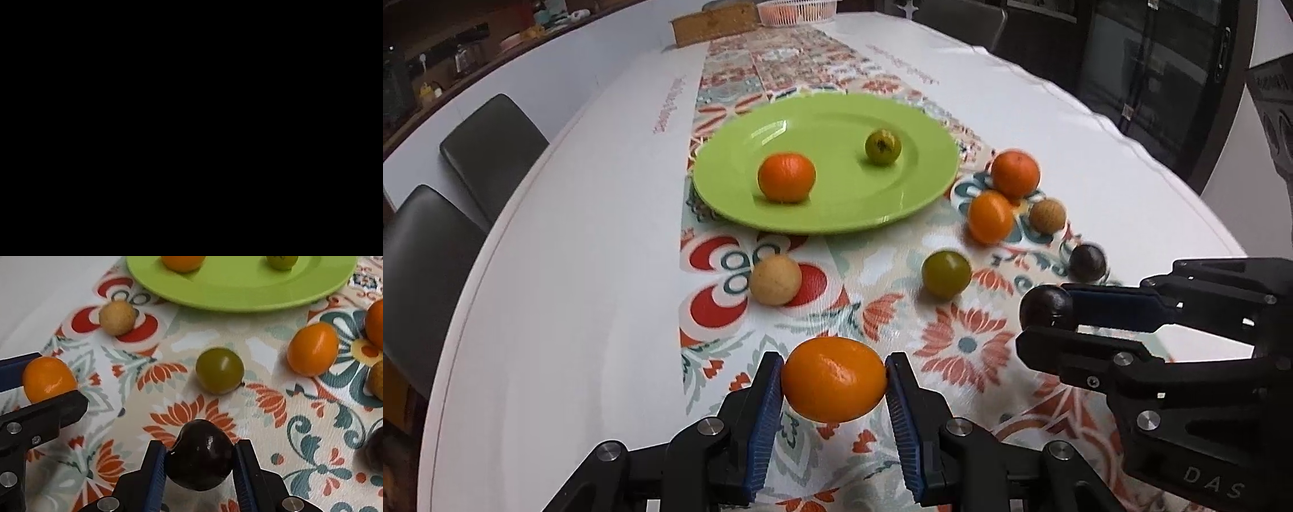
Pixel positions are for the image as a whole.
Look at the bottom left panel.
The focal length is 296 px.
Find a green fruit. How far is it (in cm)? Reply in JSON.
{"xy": [220, 370], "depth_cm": 16.6}
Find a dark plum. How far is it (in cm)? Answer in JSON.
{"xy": [202, 455], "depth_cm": 11.0}
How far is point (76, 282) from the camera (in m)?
0.280
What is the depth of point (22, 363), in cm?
14.7
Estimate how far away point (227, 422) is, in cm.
16.9
